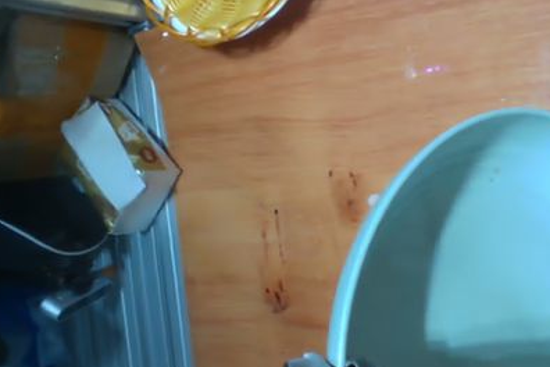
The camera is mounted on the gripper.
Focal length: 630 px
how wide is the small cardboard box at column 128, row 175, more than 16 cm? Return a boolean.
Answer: false
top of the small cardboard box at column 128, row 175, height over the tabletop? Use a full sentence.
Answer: The top of the small cardboard box at column 128, row 175 is 7 cm above the tabletop.
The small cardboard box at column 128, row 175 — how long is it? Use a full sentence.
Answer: Measured end to end, the small cardboard box at column 128, row 175 is approximately 13 cm.
